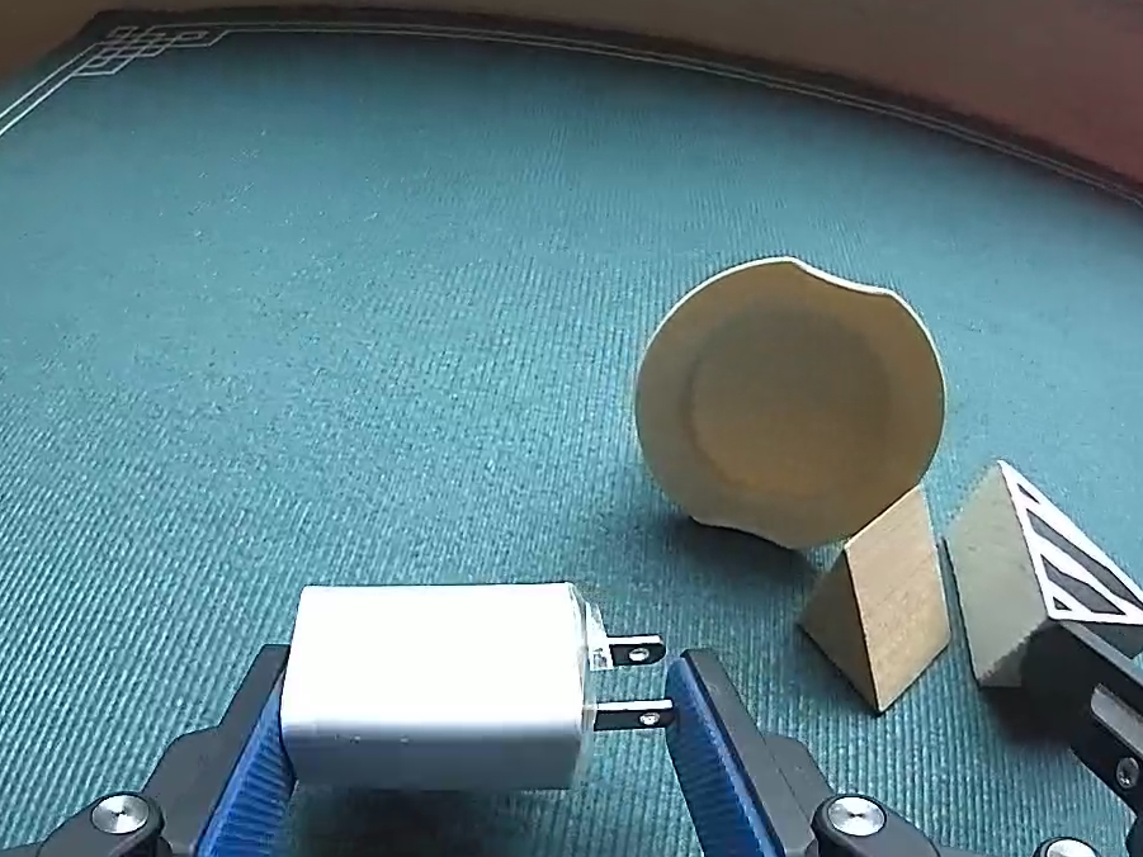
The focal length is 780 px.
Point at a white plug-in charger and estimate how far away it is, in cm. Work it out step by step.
Location: (435, 683)
Edge pixels: (472, 586), (475, 790)
Apparent span = √((475 − 472)² + (790 − 586)²) = 204 px
Actual span ≈ 3.0 cm
Depth = focal length × actual span / apparent span = 780 × 3.0 / 204 = 11.5 cm
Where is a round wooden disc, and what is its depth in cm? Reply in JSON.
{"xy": [788, 386], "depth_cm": 15.1}
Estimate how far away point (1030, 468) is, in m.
0.188
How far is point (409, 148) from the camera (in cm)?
28.0
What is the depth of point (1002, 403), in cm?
20.5
